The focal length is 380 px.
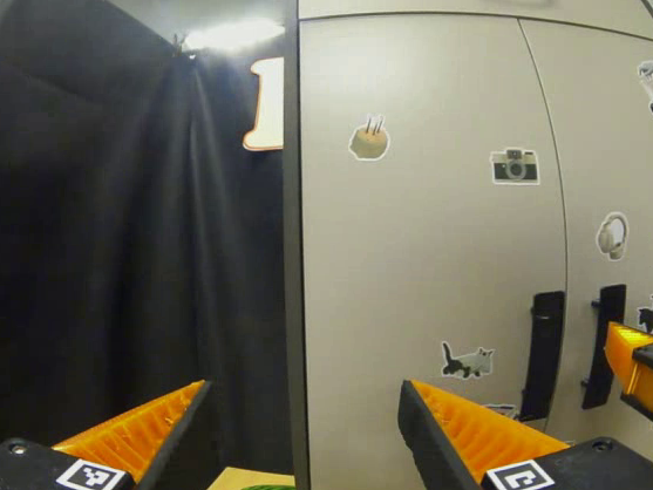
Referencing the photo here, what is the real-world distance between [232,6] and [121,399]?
1.33m

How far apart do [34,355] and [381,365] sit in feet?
1.86

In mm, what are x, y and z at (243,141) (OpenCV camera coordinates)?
(-234, -331, 1001)

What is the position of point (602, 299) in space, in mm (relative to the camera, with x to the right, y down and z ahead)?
(243, 59, 263)

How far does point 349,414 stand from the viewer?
0.34m

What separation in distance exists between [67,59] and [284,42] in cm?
52.2

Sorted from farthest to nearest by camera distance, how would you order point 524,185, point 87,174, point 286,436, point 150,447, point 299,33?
point 286,436, point 87,174, point 299,33, point 524,185, point 150,447

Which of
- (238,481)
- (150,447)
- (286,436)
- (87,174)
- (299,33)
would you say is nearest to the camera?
(150,447)

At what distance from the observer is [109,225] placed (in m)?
0.69

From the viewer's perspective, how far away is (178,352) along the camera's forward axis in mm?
910

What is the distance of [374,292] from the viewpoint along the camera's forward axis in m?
0.34

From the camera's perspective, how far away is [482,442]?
9.4 centimetres

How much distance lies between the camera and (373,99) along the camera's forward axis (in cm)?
34.0

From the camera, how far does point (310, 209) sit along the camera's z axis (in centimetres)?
34.9

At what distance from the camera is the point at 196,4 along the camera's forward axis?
3.089ft

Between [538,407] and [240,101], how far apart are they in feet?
3.52

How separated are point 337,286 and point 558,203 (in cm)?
23.5

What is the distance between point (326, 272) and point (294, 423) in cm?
18.6

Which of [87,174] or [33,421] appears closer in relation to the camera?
[33,421]

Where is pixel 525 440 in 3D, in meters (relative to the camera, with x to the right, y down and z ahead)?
(0.062, 0.069, 0.089)

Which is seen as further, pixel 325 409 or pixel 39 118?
pixel 39 118

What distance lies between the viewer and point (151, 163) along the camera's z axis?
84.3 cm

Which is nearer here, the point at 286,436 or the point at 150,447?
the point at 150,447
